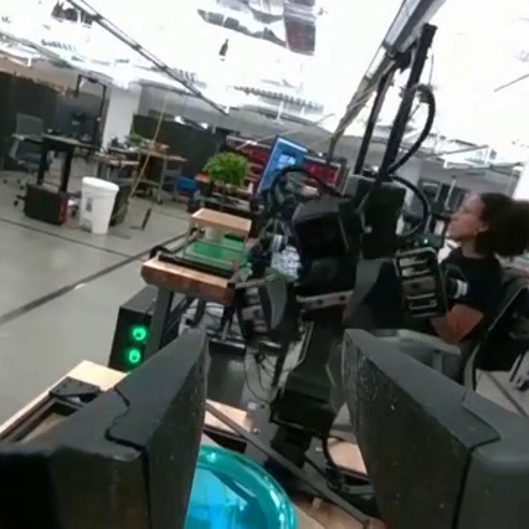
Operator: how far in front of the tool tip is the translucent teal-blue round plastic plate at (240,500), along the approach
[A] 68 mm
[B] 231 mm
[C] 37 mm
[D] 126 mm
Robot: B
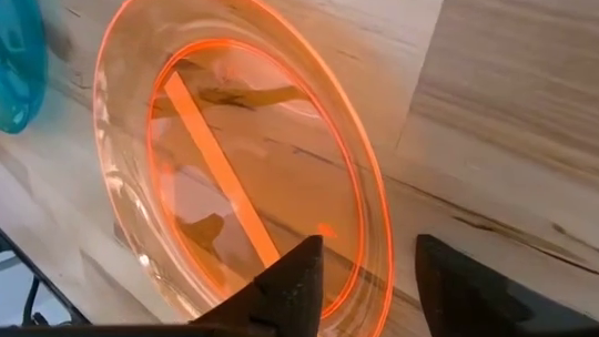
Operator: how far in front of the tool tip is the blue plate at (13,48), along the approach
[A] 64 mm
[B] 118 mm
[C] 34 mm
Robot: B
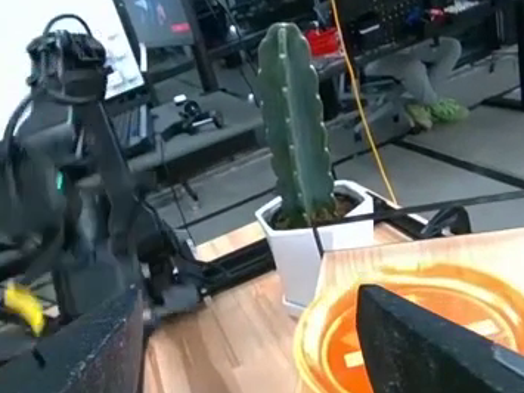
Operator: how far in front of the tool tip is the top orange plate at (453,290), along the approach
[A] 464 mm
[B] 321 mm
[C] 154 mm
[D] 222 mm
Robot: D
